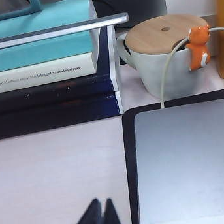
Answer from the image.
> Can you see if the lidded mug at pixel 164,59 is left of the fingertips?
no
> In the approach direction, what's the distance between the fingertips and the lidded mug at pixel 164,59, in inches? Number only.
9.5
